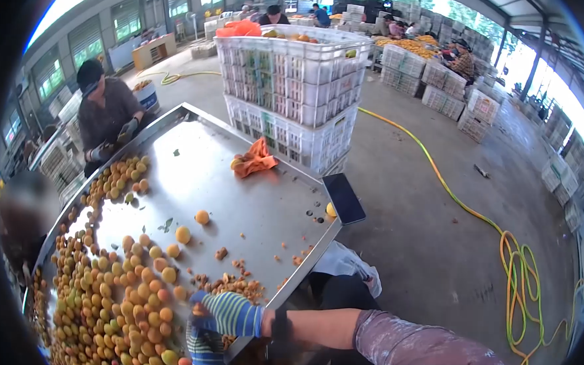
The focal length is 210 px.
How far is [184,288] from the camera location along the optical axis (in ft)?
1.381

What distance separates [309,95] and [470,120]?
66.42 inches

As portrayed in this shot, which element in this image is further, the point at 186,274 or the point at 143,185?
the point at 143,185

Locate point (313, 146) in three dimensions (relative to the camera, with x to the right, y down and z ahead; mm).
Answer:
(68, -116, 656)

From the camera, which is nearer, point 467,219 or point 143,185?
point 143,185

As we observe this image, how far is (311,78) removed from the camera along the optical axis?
48.4 cm

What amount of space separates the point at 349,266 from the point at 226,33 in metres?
1.002

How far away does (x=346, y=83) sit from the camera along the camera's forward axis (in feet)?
1.909

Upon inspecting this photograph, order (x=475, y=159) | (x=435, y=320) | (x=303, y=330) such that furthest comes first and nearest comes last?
(x=475, y=159) > (x=435, y=320) > (x=303, y=330)

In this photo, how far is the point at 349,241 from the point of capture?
0.938 m

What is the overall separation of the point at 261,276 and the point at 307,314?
0.643ft

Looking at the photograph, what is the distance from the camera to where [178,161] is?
2.329 ft

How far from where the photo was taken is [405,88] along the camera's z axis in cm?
175.3

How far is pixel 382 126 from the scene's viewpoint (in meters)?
1.453

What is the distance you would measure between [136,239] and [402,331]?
732 mm

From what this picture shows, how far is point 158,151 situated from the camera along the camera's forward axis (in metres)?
0.752

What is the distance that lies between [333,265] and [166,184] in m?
0.693

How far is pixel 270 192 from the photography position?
24.99 inches

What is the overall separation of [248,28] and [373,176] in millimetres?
1016

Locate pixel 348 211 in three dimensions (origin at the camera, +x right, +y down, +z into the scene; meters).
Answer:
(0.147, 0.076, 0.512)

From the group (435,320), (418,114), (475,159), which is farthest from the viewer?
(418,114)

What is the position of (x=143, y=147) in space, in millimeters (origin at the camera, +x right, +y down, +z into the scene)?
(-707, -169, 768)

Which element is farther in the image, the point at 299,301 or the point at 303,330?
the point at 299,301
